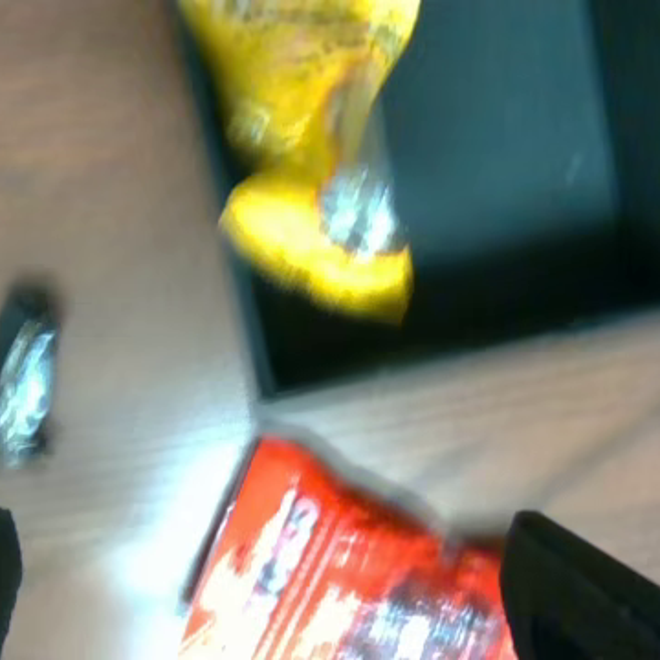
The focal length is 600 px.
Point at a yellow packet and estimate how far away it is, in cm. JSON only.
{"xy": [301, 54], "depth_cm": 21.6}
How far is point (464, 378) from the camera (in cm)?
30.1
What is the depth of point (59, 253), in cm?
28.9
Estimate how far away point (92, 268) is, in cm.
29.0
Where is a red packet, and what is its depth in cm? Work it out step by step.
Pixel: (334, 583)
Endpoints: (211, 549), (479, 549)
Span in the image = 479 − 211 = 268 px
Real span ≈ 13.9 cm
Distance from the camera = focal length × real span ÷ span in the image = 600 × 13.9 ÷ 268 = 31.1 cm
